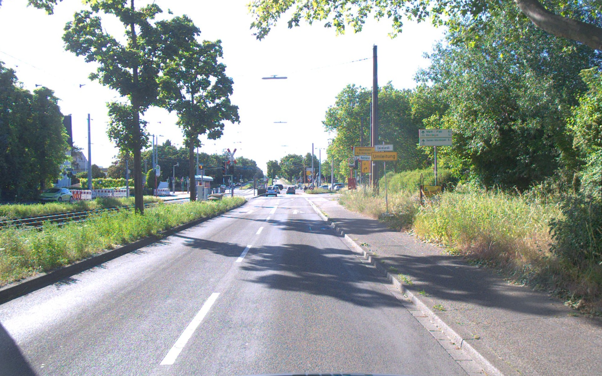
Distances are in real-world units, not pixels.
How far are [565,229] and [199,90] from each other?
2462 centimetres

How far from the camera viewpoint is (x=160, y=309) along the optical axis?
21.3 feet

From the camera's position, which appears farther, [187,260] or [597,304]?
[187,260]

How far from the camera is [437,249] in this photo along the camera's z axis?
451 inches

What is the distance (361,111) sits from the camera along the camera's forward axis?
77.2 m

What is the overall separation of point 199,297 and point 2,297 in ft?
8.26

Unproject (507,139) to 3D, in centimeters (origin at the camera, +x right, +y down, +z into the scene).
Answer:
(942, -202, 2363)

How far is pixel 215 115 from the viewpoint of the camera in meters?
26.2

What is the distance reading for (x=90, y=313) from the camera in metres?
6.16

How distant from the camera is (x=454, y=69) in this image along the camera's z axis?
22.7 metres

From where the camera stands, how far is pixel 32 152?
49.3 m

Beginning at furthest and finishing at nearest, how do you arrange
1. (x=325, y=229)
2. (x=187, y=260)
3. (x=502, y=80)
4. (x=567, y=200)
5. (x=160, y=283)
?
(x=502, y=80), (x=325, y=229), (x=187, y=260), (x=160, y=283), (x=567, y=200)

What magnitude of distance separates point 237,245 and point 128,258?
3.19 meters

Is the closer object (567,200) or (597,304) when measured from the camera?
(597,304)

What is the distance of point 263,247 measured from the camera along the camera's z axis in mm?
13025

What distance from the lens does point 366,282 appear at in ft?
27.2

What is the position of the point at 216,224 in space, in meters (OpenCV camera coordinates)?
(-3.61, 1.53, 20.42)

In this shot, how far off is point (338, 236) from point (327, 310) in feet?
32.2

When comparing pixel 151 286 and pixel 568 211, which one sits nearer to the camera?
pixel 568 211

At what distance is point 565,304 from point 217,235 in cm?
1155

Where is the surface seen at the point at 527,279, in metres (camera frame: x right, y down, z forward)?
(3.21, 1.30, 7.33)

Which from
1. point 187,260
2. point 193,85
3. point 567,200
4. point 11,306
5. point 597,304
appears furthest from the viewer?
point 193,85

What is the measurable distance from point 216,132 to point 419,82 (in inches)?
471
